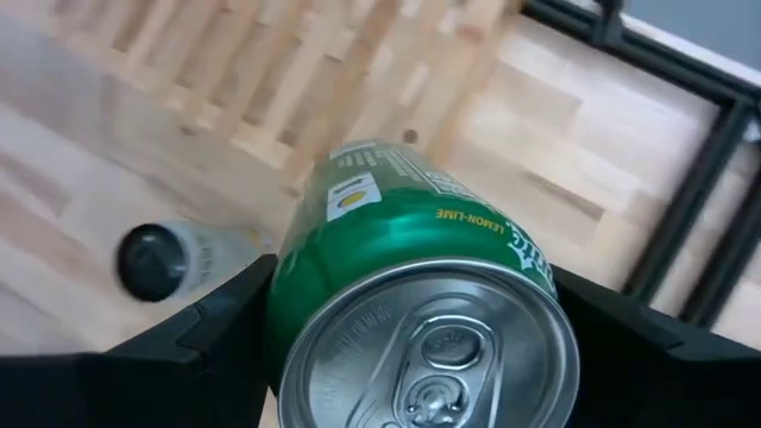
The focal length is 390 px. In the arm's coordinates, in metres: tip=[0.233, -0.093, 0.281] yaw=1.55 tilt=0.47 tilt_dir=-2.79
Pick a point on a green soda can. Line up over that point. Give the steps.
Green soda can: at (419, 321)
Spot straight below the gripper: (416, 275)
Offset right in the picture ≈ 0.005 m
Offset up in the picture ≈ -0.004 m
Picture right, in the arm's axes = (cos(yaw), sin(yaw)) = (cos(1.55), sin(1.55)) = (0.021, 1.000)
Picture up, in the arm's axes = (-sin(yaw), cos(yaw)) = (-1.000, 0.021)
Move = offset right × picture right + offset up × picture up = 0.005 × (0.021, 1.000) + (-0.004) × (-1.000, 0.021) = (0.004, 0.005) m
Target = tip + move = (0.233, -0.093) + (0.004, 0.005) = (0.237, -0.088) m
Distance to move = √(0.004² + 0.005²) = 0.006 m
Lined up to begin with (within 0.02 m)? 0.006 < 0.02, so yes
